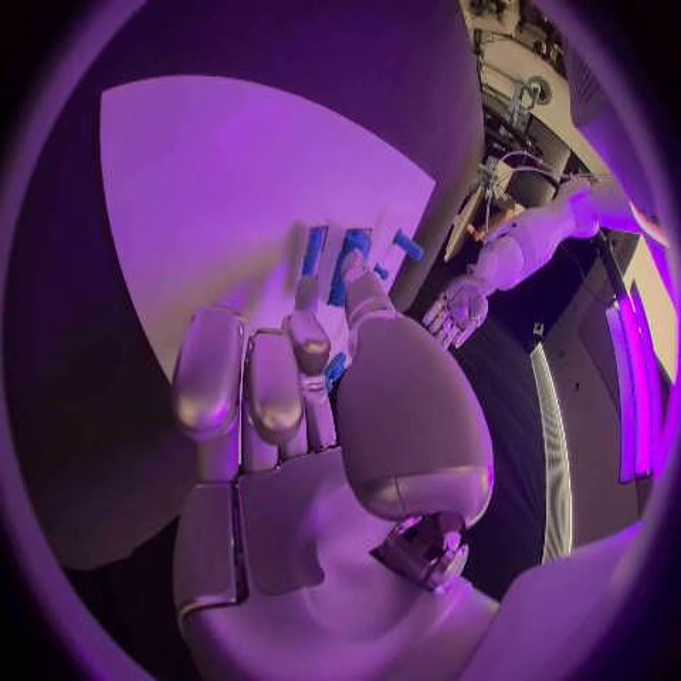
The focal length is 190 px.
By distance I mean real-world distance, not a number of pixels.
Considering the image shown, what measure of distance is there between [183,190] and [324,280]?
0.467 feet

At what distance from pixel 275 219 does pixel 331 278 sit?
0.10 m

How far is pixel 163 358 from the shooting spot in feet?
0.31

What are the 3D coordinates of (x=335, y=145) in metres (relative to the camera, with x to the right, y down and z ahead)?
(0.000, -0.110, 0.108)

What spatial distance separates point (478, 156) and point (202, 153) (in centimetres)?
70.4

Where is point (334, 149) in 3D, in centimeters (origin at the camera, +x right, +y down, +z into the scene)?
(-0.1, -10.8, 11.0)

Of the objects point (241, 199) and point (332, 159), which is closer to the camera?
point (241, 199)

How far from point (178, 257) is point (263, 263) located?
0.191 ft

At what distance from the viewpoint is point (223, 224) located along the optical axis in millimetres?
88

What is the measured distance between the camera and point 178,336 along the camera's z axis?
99 millimetres

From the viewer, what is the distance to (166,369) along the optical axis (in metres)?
0.10

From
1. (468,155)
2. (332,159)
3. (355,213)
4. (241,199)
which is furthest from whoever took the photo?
(468,155)

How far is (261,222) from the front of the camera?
0.10 metres

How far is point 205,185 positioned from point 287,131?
5.1cm

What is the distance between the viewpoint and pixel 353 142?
0.382 feet

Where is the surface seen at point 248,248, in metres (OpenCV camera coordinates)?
(-0.055, -0.047, 0.109)

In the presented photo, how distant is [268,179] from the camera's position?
0.09 m

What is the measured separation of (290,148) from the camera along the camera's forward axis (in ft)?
0.29

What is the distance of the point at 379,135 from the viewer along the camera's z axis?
12.8 cm

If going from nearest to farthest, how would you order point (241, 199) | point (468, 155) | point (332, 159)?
point (241, 199)
point (332, 159)
point (468, 155)

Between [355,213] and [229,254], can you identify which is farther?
[355,213]

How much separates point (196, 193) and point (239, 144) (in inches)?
1.13

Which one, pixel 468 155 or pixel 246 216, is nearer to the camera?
pixel 246 216
